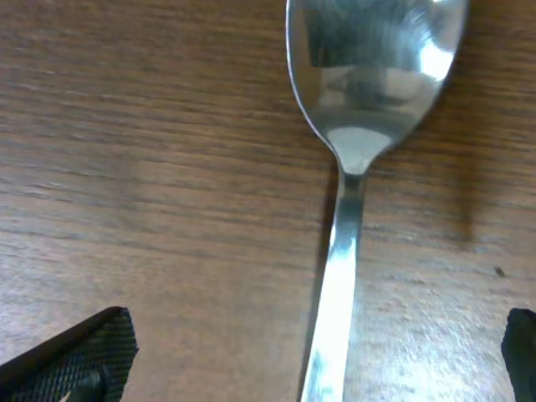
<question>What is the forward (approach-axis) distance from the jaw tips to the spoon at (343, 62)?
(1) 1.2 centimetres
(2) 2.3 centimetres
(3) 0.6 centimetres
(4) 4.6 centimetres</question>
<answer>2</answer>
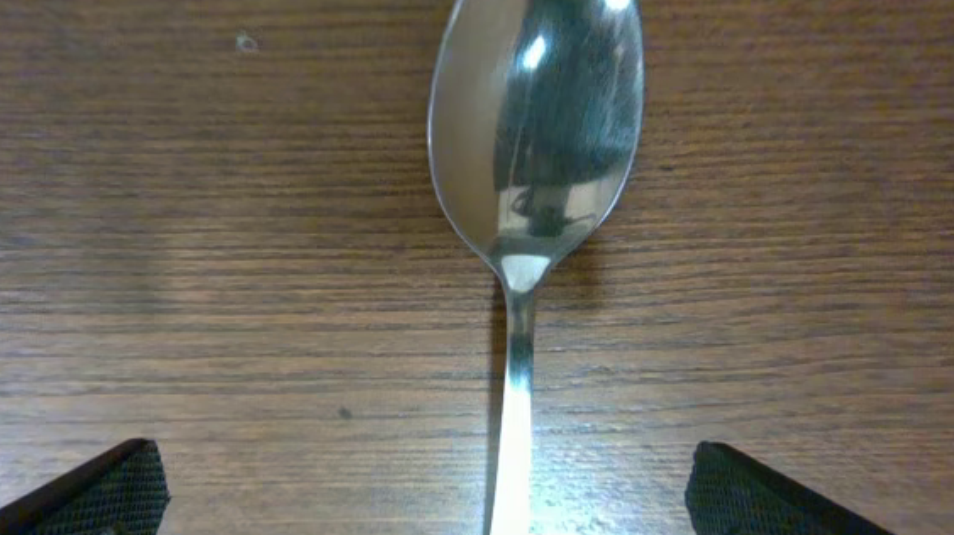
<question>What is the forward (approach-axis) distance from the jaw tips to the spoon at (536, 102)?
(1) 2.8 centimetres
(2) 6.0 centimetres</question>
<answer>1</answer>
